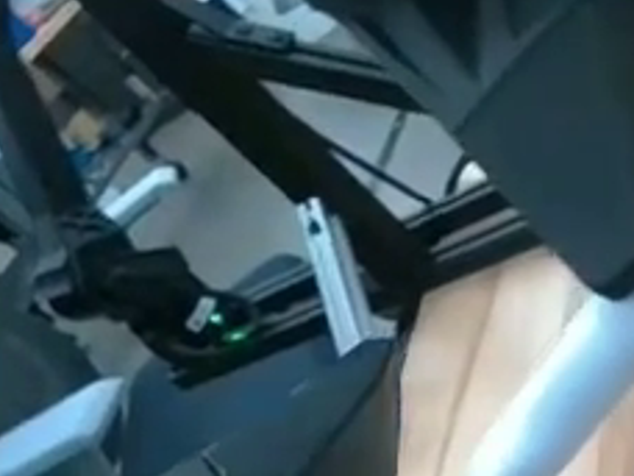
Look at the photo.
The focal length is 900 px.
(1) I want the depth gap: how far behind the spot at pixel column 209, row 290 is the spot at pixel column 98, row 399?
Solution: 33.0 centimeters.
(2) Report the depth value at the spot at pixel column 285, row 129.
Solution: 58.1 centimeters.
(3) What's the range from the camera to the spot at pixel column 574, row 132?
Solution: 10.5 centimeters.
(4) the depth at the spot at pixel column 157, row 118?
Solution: 447.5 centimeters.
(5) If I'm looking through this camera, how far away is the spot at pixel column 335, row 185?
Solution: 60.1 centimeters.
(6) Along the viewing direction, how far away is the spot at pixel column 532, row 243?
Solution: 57.6 centimeters.
